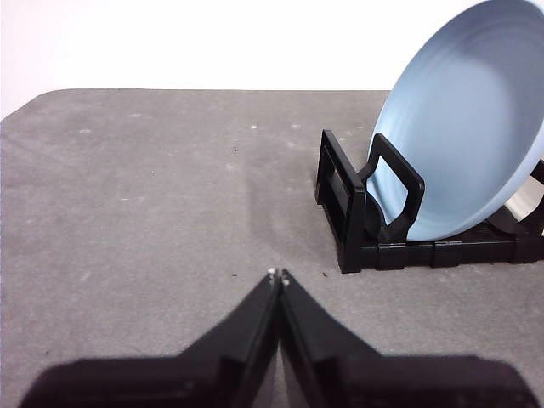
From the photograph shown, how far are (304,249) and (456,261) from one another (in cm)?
12.8

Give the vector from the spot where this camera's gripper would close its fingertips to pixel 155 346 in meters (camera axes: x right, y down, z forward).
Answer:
(-0.079, 0.065, 0.118)

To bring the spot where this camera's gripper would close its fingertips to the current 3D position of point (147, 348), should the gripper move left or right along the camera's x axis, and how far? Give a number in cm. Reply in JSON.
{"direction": "left", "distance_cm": 8.4}

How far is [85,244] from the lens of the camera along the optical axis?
33.2 cm

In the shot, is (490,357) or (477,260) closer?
(490,357)

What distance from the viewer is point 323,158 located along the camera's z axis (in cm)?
40.1

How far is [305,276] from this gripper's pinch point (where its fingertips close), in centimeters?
18.2

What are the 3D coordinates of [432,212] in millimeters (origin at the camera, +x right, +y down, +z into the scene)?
(133, 7, 336)

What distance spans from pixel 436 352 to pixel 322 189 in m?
0.194

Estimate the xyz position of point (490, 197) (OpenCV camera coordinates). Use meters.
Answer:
(0.150, -0.005, 0.275)

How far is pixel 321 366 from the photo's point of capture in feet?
0.220

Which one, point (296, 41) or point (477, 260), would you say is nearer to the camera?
point (477, 260)

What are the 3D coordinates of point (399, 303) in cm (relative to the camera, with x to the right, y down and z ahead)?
(9.1, 7.5, 29.0)

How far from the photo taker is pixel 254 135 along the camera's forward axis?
0.549 metres

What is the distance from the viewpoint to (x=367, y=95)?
2.379 ft

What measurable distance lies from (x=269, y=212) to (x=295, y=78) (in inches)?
17.25

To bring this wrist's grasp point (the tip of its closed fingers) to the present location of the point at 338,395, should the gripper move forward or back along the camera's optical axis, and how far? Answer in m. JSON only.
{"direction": "back", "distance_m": 0.078}

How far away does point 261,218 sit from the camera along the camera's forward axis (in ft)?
1.233

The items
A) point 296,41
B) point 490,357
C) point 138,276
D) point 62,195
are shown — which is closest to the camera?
point 490,357

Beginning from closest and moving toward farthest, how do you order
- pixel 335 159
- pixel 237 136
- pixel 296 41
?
pixel 335 159 < pixel 237 136 < pixel 296 41

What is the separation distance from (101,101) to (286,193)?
0.414 metres

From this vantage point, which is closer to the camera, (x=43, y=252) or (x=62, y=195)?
(x=43, y=252)

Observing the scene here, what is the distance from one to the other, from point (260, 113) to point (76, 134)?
27.1cm

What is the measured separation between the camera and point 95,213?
14.61 inches

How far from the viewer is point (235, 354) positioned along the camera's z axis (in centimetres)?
7.9

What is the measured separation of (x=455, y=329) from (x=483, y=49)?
23.0cm

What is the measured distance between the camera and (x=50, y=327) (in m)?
0.259
